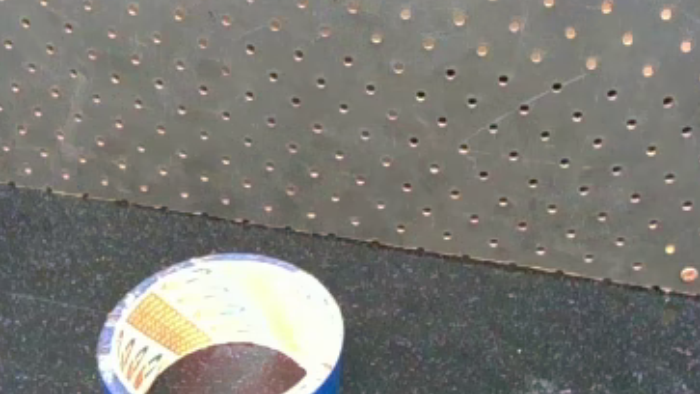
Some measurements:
Based on this photo, what's the distance between the point at x=259, y=178 and the point at x=633, y=194? I need it in millimetres. No need to be exact. Format: JSON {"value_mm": 196}
Based on this photo, what's the distance between the point at x=448, y=66 and the point at x=546, y=85? I need it in millimetres. No need to be exact. Format: JSON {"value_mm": 47}
Based on this photo, what's the distance between the point at x=243, y=273 and the point at x=398, y=217? I need it in millimetres. No need to be exact. Format: JSON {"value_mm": 115}
Estimate how far from the lens the point at x=448, y=66 is. I need it in millimetres. No need to be exact. Format: JSON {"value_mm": 312}
Please report the distance between the lens and the point at x=259, y=178. I need it in millimetres. No need to be exact. Format: JSON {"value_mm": 356}
Please tell me the depth of the point at x=243, y=273 as seen from the camera. I need it in millimetres. No need to be exact. Format: JSON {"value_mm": 263}
Need depth of the point at x=546, y=85 from the camera. I need it in millimetres. No need to be exact. Format: JSON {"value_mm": 308}
I'd like the distance from the camera to the point at x=398, y=217. I need it in millimetres. No need to be exact. Format: JSON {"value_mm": 351}
